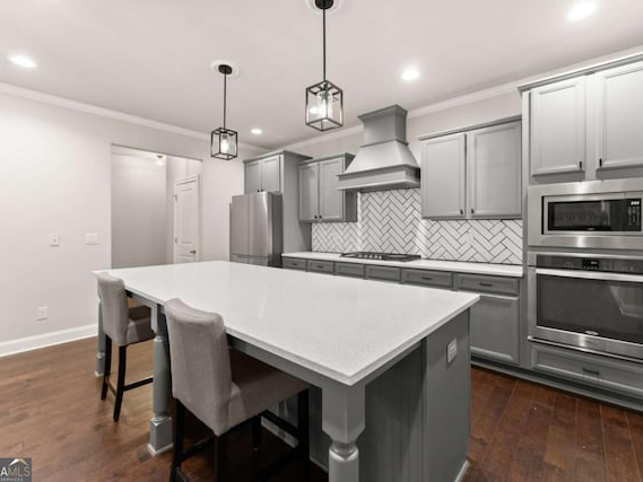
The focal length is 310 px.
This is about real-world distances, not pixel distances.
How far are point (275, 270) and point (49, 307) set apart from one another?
2.77 metres

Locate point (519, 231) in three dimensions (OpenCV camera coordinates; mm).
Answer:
(1925, -87, 3066)

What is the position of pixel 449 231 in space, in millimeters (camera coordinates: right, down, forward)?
(1444, -101, 3561)

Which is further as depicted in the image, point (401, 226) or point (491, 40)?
point (401, 226)

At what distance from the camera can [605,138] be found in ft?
7.18

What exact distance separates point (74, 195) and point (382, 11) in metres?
3.72

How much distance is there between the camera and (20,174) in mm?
3265

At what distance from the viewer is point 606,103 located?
218 cm

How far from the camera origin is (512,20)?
2192 millimetres

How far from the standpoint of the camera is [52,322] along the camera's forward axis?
3.48m

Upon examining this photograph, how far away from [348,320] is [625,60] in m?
2.61

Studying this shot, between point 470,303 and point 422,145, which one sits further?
point 422,145

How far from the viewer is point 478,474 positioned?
161 cm

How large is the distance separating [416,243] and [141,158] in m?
5.30

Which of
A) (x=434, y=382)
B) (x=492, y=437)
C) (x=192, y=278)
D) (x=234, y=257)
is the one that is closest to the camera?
(x=434, y=382)

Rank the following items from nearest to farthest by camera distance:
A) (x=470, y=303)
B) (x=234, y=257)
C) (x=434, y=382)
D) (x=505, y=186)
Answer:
1. (x=434, y=382)
2. (x=470, y=303)
3. (x=505, y=186)
4. (x=234, y=257)

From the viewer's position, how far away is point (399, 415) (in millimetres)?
1241

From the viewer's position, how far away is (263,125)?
442cm

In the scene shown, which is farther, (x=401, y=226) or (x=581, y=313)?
(x=401, y=226)

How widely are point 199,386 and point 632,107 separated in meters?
3.05

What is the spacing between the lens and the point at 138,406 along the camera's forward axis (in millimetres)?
2224

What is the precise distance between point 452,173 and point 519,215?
74 centimetres

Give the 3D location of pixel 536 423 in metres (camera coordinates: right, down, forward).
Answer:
(1.38, 1.18, 2.02)
